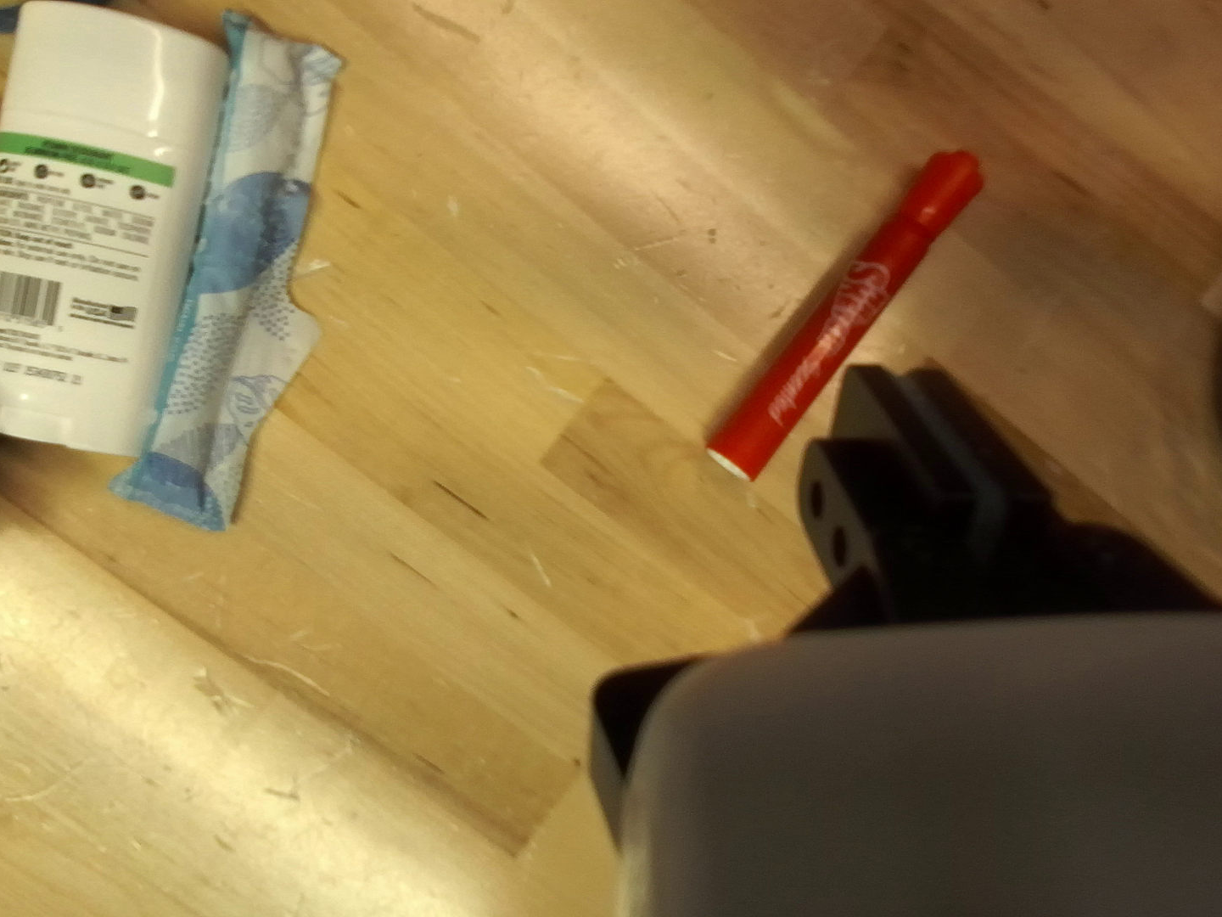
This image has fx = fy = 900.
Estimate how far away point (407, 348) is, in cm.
27.8
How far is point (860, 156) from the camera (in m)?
0.287
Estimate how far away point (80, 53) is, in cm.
23.5
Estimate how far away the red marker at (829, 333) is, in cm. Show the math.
Real span ≈ 12.1 cm
Opposite edges: (725, 466), (972, 155)
Apparent span = √((972 − 725)² + (466 − 155)²) = 397 px
Depth = focal length × real span ÷ apparent span = 900 × 12.1 ÷ 397 = 27.4 cm
